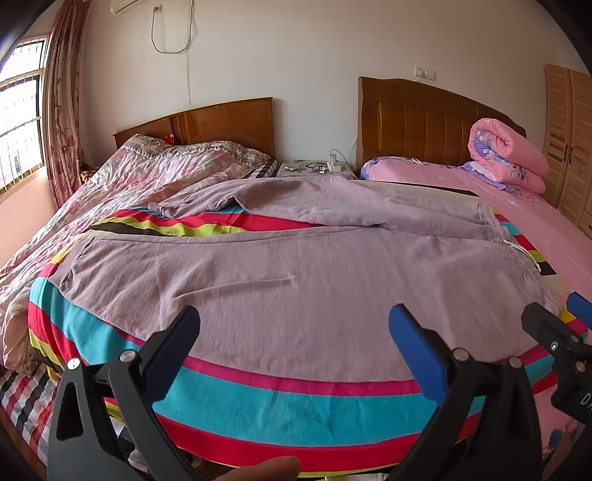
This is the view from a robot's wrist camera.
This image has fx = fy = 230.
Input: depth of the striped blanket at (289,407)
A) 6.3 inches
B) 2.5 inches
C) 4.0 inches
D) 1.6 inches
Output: A) 6.3 inches
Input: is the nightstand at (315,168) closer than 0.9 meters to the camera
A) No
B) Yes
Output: A) No
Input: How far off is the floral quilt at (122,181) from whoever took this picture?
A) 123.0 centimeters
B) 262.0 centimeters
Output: A) 123.0 centimeters
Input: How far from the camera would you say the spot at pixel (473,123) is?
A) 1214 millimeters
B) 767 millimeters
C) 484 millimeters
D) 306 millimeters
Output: A) 1214 millimeters
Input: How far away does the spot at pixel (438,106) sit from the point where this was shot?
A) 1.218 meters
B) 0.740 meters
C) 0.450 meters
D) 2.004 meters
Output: A) 1.218 meters
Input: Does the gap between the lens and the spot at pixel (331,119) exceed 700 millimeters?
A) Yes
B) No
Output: A) Yes
